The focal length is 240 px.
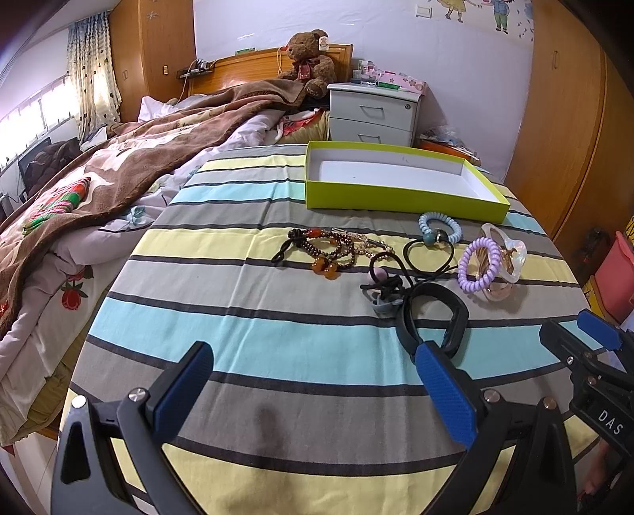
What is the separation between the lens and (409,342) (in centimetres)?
14.9

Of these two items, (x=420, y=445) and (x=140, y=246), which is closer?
(x=420, y=445)

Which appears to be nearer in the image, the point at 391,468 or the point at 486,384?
the point at 391,468

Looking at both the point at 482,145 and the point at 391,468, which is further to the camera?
the point at 482,145

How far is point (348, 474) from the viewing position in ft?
0.332

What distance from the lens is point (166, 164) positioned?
20.41 inches

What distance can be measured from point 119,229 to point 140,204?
0.083 meters

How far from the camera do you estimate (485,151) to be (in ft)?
3.486

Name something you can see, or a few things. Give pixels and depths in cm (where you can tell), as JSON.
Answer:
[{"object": "black wristband", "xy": [431, 317], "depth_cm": 17.3}, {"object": "light blue coil tie", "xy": [440, 226]}, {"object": "rumpled brown blanket", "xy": [118, 158], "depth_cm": 62.2}, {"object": "purple coil tie", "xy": [478, 265]}, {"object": "empty lime-green box", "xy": [400, 197], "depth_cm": 25.0}, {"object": "teddy bear", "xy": [309, 59]}]

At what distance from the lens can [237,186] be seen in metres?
0.311

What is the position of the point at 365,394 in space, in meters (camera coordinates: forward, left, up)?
(0.136, -0.032, -0.076)

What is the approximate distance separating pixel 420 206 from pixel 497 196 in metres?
0.149

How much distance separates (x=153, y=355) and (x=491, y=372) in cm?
25.7

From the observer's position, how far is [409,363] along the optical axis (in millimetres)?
148

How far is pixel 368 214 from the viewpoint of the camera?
261 mm

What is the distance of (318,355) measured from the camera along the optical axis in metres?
0.156

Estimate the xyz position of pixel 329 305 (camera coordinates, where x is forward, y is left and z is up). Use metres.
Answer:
(0.182, -0.012, -0.025)

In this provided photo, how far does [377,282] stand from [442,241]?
0.105 m
